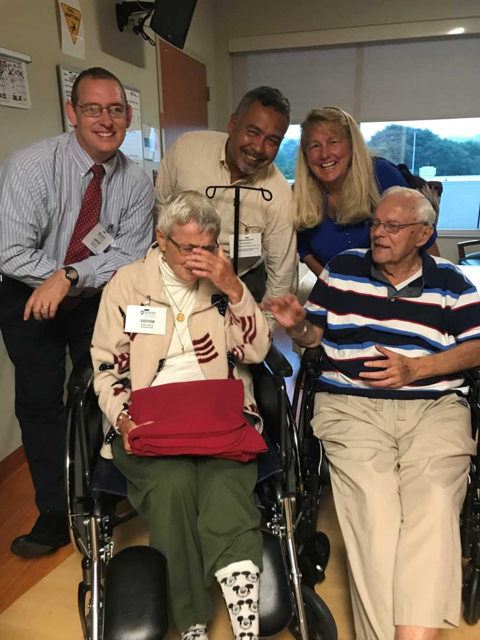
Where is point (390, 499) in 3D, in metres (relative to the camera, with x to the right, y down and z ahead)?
(0.43, 0.51, 1.42)

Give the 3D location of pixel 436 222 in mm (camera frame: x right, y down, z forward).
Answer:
(689, -342, 1734)

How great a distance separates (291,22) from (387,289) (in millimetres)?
3912

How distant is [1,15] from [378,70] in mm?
3571

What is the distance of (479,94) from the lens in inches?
177

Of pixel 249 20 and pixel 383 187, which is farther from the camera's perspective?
pixel 249 20

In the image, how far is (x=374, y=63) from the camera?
463cm

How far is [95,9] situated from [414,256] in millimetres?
2374

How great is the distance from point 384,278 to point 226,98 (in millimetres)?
3922

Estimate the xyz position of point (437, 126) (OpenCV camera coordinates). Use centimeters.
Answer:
(191, -187, 477)

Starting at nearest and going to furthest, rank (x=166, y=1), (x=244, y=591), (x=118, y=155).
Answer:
(x=244, y=591) → (x=118, y=155) → (x=166, y=1)

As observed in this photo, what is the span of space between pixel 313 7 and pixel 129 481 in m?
4.61

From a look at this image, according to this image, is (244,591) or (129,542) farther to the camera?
(129,542)

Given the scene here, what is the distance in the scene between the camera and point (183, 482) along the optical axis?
1341mm

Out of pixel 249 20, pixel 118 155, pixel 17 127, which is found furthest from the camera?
pixel 249 20

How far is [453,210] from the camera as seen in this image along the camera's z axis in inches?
199

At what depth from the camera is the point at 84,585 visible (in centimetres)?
134

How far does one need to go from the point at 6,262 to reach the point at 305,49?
13.7ft

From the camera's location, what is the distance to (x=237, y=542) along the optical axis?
1.28 metres

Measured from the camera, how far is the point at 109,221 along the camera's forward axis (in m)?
1.81

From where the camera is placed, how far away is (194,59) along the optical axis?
432 centimetres

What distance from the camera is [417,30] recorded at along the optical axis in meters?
4.34

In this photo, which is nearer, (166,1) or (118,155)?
(118,155)
